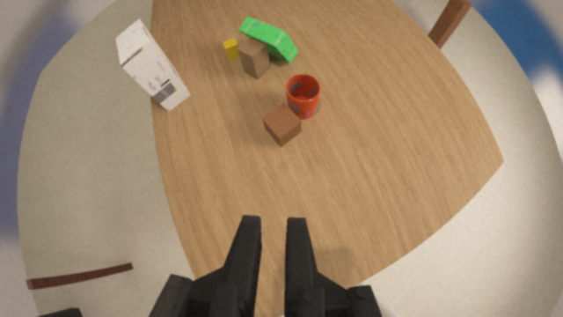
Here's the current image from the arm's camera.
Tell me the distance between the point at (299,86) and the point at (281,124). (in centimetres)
9.7 centimeters
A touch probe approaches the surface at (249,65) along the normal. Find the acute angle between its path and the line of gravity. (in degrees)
90 degrees
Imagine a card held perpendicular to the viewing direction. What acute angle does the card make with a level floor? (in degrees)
15 degrees
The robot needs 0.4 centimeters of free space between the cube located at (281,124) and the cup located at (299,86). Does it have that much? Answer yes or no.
yes
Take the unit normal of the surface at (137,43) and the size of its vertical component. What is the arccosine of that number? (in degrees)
1 degree
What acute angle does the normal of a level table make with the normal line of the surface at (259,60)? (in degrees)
90 degrees
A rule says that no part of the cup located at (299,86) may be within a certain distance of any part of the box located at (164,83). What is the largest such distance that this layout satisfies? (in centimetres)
23.5 centimeters
